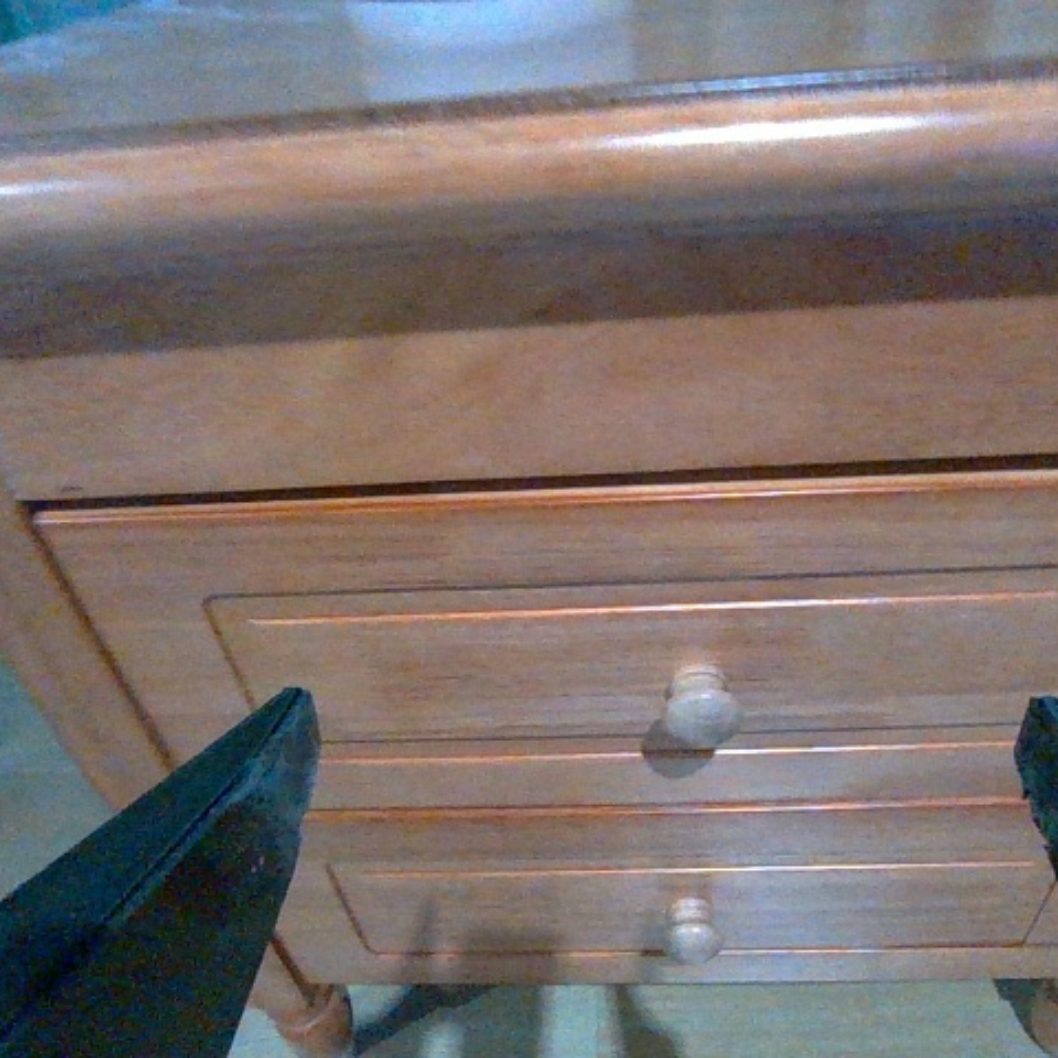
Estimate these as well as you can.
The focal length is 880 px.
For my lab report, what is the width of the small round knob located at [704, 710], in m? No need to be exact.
0.02 m
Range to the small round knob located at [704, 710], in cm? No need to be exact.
25 cm
